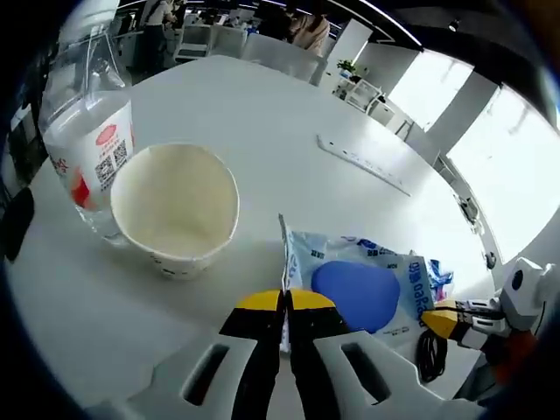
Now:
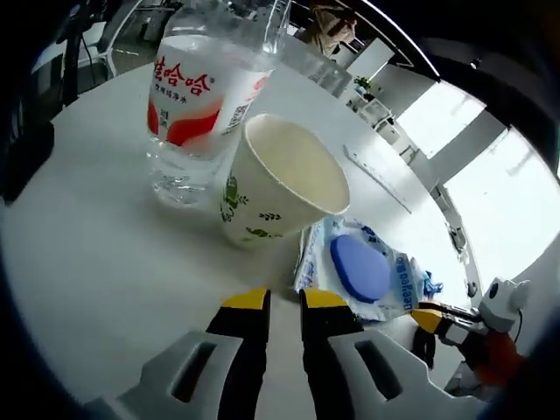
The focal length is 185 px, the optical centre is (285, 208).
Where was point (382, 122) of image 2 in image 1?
[374, 102]
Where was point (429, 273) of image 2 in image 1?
[435, 262]
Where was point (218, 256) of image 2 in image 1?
[156, 292]
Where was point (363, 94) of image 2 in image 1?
[349, 78]
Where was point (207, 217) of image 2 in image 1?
[145, 254]
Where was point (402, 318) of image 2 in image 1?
hidden
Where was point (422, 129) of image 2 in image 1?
[414, 102]
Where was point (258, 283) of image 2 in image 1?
[196, 315]
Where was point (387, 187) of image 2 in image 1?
[376, 172]
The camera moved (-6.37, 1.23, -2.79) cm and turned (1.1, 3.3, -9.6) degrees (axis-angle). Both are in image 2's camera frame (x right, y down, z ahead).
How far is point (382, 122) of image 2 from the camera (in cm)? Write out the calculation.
In image 1: (374, 102)
Lens distortion: too large to triangulate
Estimated depth ≈ 267.0 cm
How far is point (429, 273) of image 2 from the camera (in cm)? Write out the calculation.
In image 1: (435, 262)
Lens distortion: too large to triangulate
Estimated depth ≈ 31.4 cm
